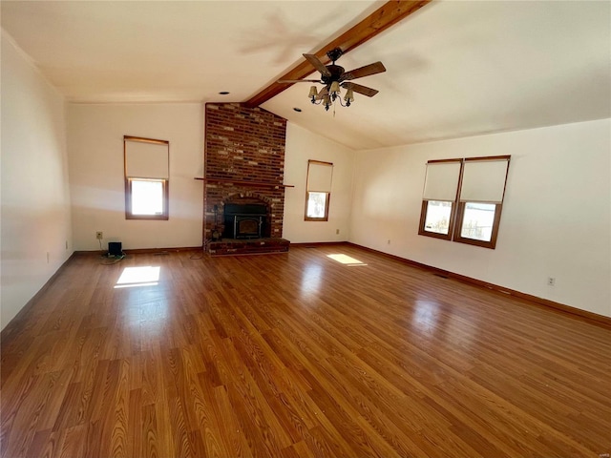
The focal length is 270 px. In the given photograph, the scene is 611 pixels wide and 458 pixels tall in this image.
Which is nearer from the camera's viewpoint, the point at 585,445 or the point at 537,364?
the point at 585,445

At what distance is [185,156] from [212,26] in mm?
3408

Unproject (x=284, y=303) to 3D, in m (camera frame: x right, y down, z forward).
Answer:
(-0.25, 0.92, 3.36)

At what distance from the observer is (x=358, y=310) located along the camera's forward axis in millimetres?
3314

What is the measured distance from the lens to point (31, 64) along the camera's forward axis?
2.85 meters

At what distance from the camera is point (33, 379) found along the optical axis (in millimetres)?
1835

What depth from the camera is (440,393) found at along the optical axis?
1.98 metres

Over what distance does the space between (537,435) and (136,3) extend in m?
4.01

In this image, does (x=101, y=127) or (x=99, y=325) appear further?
(x=101, y=127)

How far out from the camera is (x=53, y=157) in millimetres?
3773

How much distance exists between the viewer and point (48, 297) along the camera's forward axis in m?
3.11

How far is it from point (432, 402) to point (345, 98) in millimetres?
2886

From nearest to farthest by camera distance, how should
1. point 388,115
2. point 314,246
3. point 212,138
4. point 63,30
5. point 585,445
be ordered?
point 585,445, point 63,30, point 388,115, point 212,138, point 314,246

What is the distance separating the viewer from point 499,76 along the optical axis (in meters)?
3.01

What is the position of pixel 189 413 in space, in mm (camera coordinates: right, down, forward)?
(-702, 1118, 1649)

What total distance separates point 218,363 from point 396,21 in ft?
11.0

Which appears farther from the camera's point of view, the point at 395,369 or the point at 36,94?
the point at 36,94

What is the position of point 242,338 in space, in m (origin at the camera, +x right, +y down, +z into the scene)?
(-0.59, 1.01, 2.53)

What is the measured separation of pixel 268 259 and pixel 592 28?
196 inches

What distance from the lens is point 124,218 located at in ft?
16.9

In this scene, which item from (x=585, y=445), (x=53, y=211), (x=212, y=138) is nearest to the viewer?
(x=585, y=445)

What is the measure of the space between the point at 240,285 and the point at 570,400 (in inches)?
137

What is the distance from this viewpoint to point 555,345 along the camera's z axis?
9.25 feet
